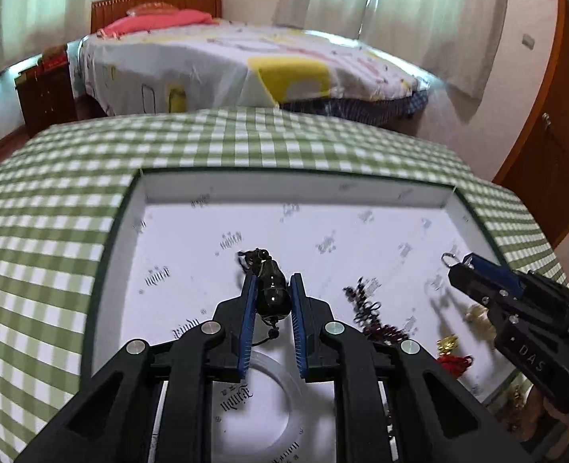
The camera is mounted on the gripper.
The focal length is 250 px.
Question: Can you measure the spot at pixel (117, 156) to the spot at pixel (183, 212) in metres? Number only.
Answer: 0.131

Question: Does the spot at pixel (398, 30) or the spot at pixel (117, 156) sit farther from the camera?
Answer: spot at pixel (398, 30)

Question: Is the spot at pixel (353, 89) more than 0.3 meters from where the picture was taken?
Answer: Yes.

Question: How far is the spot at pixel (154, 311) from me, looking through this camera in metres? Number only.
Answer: 0.130

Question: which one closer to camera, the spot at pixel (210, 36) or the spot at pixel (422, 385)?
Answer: spot at pixel (422, 385)

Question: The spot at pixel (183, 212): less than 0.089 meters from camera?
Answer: No.

